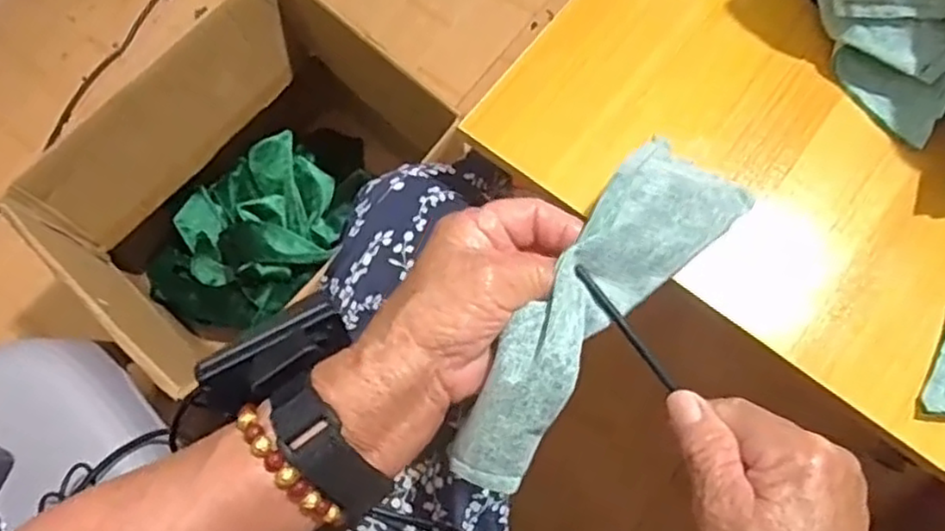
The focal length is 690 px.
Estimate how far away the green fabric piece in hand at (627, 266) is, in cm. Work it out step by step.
Endpoints: (700, 168), (451, 469)
Real size ≈ 18.7 cm
Apparent size = √((700 - 451)² + (469 - 168)²) = 391 px
Distance = focal length × real size / apparent size = 690 × 18.7 / 391 = 33.0 cm
